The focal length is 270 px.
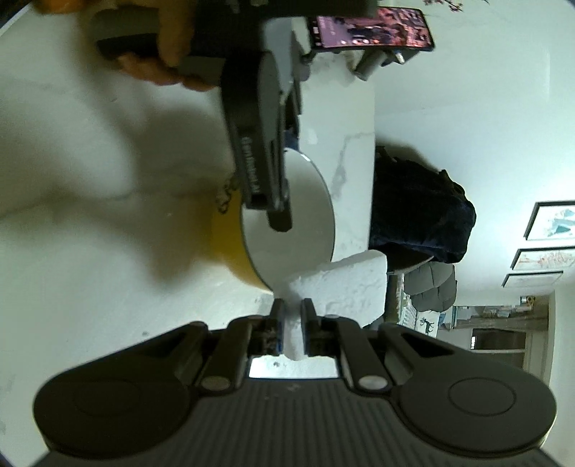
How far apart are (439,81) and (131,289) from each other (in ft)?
3.411

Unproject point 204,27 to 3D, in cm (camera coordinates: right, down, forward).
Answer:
(-4.4, -10.2, 9.3)

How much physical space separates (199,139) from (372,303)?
7.46 inches

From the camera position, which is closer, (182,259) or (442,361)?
(442,361)

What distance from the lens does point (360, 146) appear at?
513 millimetres

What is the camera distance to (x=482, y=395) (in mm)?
41

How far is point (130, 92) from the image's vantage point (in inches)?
5.95

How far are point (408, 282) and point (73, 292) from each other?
7.016 feet

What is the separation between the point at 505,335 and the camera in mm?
3234

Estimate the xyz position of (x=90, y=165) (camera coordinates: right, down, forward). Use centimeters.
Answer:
(-13.5, -4.9, 13.2)

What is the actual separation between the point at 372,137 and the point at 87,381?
65.2 cm

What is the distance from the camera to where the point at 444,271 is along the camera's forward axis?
200.0 centimetres

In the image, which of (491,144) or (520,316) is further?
(520,316)

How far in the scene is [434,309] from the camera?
269.2cm

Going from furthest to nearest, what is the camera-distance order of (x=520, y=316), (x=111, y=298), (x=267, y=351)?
(x=520, y=316)
(x=111, y=298)
(x=267, y=351)

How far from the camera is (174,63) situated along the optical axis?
113mm

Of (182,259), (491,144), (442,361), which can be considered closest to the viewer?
(442,361)

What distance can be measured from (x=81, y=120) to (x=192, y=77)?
0.084 m

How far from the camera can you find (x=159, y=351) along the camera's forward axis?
0.071 metres

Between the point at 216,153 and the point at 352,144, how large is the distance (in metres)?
0.326

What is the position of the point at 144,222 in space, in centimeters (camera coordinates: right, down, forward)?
(-10.8, -1.3, 16.9)

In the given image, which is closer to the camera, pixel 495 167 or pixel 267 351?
pixel 267 351

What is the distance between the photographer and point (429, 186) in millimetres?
1006
